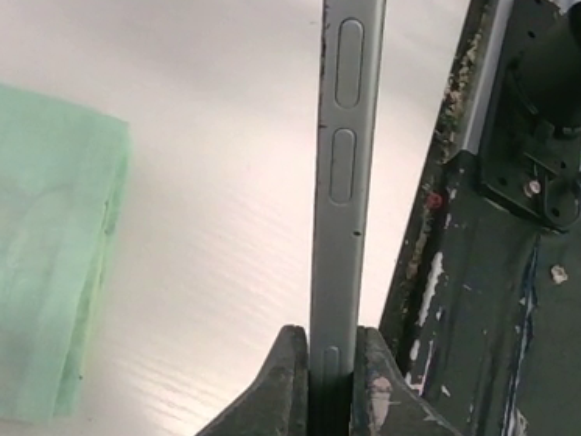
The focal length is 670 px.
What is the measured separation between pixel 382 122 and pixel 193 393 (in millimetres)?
197

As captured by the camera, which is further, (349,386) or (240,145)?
(240,145)

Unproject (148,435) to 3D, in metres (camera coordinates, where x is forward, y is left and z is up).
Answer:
(0.269, 0.056, -0.087)

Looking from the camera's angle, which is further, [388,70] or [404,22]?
[404,22]

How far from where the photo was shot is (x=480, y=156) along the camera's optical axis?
404mm

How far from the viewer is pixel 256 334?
1.001ft

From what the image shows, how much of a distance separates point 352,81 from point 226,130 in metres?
0.265

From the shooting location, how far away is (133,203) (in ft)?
1.021

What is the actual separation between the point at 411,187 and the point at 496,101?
0.098 m

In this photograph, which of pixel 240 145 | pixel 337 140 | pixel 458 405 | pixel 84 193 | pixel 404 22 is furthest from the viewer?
pixel 404 22

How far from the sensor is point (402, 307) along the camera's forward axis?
0.346 meters

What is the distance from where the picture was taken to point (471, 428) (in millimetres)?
322

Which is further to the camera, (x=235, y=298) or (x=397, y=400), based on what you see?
(x=235, y=298)

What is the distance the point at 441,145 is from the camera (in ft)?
1.328

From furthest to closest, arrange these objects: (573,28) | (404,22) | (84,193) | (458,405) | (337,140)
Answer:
(404,22)
(573,28)
(458,405)
(84,193)
(337,140)

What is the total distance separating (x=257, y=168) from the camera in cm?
34.7

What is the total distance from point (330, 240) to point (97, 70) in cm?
26.7

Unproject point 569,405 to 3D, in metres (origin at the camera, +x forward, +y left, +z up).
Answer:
(0.349, -0.151, -0.102)

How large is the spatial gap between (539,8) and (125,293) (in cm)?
37.4

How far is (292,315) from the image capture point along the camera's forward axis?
1.038 feet

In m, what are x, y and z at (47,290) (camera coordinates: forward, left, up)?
(0.271, 0.095, -0.029)

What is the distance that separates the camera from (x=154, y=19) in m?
0.364

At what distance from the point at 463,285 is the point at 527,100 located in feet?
0.468
